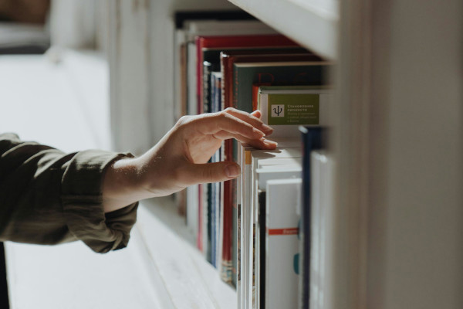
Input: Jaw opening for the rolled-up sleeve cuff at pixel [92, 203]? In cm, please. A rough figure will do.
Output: 12cm or so.
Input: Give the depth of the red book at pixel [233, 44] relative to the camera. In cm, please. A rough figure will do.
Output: Somewhere near 122cm.
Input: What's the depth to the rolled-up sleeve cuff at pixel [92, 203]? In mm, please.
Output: About 1109mm.
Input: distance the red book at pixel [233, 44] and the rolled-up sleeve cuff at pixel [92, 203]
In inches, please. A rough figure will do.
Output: About 11in.
